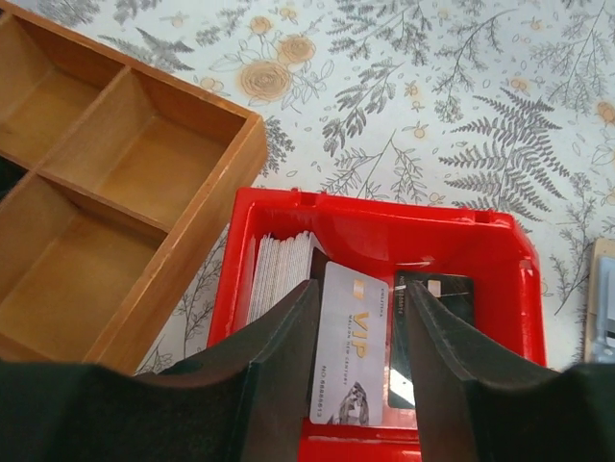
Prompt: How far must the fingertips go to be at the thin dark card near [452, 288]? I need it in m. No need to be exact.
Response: 0.14 m

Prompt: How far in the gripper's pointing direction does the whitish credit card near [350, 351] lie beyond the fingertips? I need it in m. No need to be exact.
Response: 0.02 m

